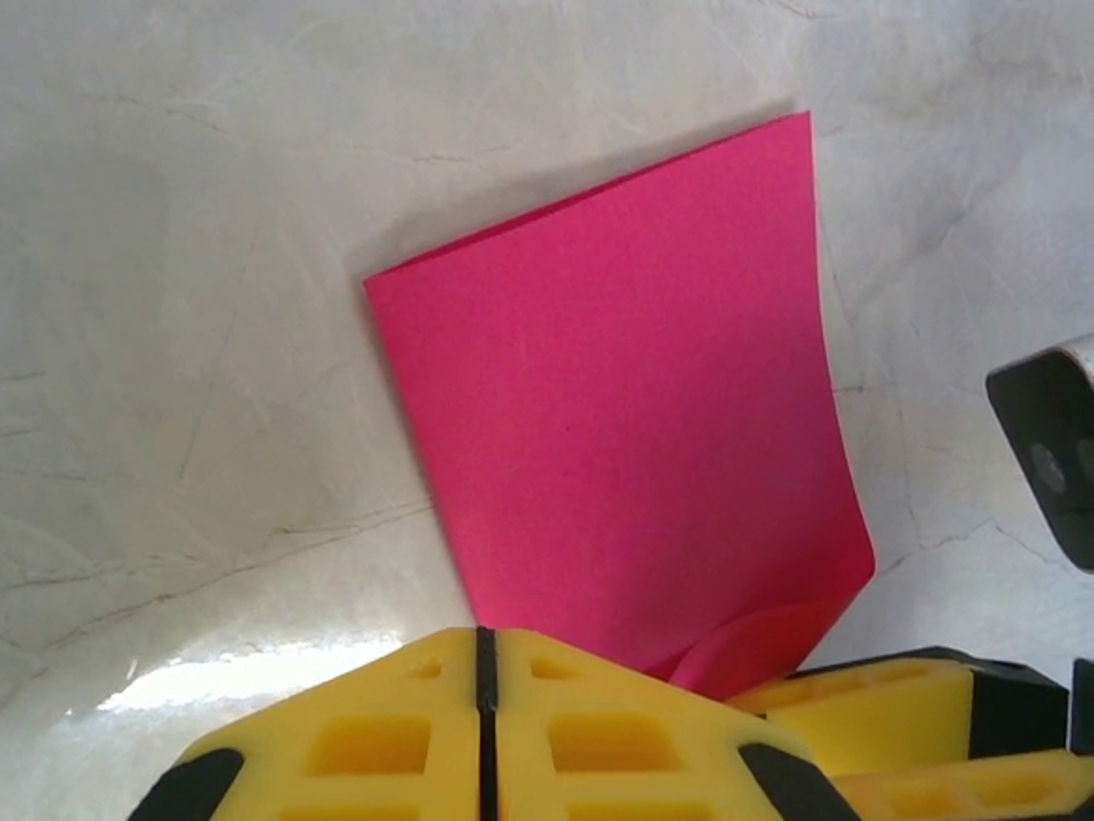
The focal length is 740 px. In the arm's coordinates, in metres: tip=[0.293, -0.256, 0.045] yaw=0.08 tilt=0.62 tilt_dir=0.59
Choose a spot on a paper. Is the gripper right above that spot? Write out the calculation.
Paper: pixel (611, 371)
Where the gripper would land: (391, 588)
Offset right in the picture ≈ 0.042 m
Offset up in the picture ≈ 0.032 m
Picture right, in the arm's axes = (cos(yaw), sin(yaw)) = (cos(0.08), sin(0.08)) = (0.997, 0.080)
Picture up, in the arm's axes = (-sin(yaw), cos(yaw)) = (-0.080, 0.997)
Move = offset right × picture right + offset up × picture up = 0.042 × (0.997, 0.080) + 0.032 × (-0.080, 0.997) = (0.039, 0.035) m
New position = tip + move = (0.293, -0.256) + (0.039, 0.035) = (0.332, -0.221) m
Length of the move = √(0.039² + 0.035²) = 0.052 m
Lined up (within 0.02 m)? 0.052 ≥ 0.02, so no
